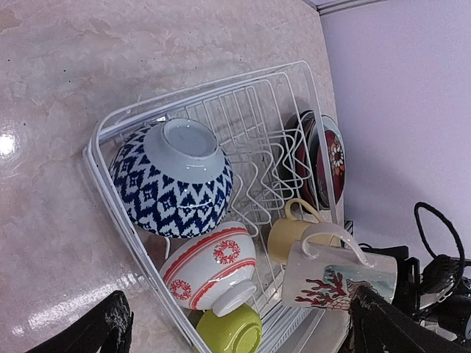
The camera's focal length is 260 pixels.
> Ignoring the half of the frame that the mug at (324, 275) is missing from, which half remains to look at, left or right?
right
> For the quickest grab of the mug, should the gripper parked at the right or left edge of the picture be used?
right
